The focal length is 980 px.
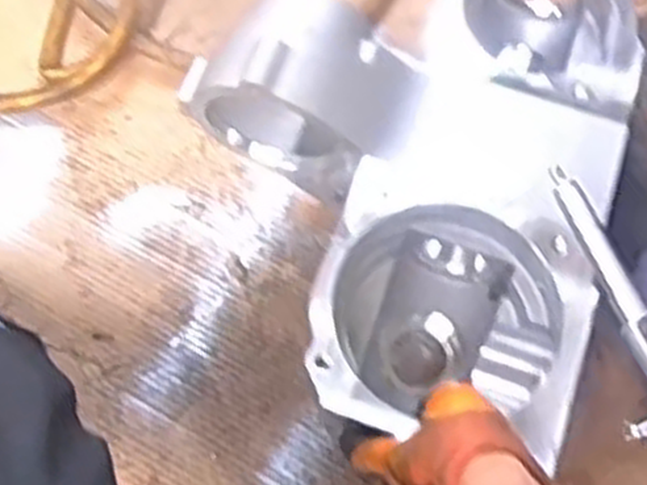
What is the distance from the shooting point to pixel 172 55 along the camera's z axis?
0.949 metres

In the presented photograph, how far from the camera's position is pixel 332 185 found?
80.4 centimetres

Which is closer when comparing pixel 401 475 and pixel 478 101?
pixel 401 475

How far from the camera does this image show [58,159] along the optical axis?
0.922 metres

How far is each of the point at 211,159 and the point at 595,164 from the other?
352 mm

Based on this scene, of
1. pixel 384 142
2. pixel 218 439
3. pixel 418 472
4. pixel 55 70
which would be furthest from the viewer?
pixel 55 70

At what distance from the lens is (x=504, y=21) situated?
92.0 cm

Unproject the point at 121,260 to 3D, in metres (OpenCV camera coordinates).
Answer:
(-0.185, 0.017, 0.890)

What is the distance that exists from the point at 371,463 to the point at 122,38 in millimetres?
499

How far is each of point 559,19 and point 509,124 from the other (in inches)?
7.73

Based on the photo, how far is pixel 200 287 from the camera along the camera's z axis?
0.883 meters

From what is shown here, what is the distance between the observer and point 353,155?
76.2 cm

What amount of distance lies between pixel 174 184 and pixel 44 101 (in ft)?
0.536

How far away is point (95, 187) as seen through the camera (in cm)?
91.2

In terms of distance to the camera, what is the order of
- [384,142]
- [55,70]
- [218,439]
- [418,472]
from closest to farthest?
[418,472] → [384,142] → [218,439] → [55,70]

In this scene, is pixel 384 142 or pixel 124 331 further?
pixel 124 331

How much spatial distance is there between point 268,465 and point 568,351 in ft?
0.906

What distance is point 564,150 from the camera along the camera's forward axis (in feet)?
2.514

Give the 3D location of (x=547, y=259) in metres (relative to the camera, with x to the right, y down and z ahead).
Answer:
(0.162, 0.012, 0.722)

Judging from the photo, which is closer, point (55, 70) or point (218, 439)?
point (218, 439)

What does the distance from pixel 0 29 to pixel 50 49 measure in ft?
0.211

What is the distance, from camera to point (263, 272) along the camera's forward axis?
2.919 feet

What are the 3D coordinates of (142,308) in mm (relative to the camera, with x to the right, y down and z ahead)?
(-162, 59, 877)
